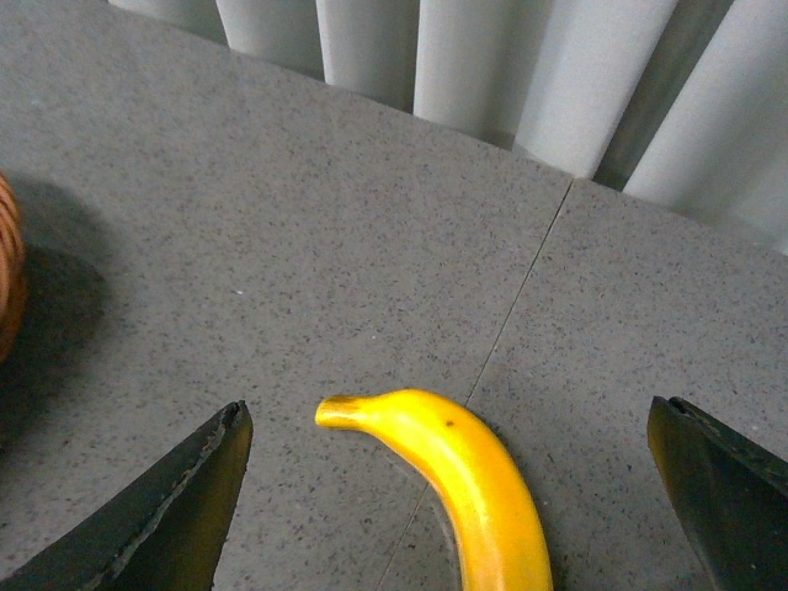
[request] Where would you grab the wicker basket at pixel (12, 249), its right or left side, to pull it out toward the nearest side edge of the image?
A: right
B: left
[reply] B
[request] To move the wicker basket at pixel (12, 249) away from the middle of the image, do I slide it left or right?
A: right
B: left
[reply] B
